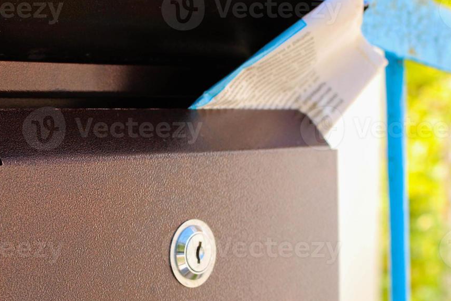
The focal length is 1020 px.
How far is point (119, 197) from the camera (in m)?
0.52
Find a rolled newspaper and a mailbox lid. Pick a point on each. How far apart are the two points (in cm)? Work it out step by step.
Rolled newspaper: at (306, 68), depth ≈ 62.4 cm
Mailbox lid: at (103, 25), depth ≈ 53.8 cm
Gap in the image plane ≈ 11.6 cm
Depth gap = 62.4 - 53.8 = 8.6 cm
Straight-line distance = sqrt(gap in the image plane^2 + depth gap^2) = sqrt(11.6^2 + 8.6^2) = 14.4 cm
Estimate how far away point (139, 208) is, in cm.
52.7
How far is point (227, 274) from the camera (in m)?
0.57
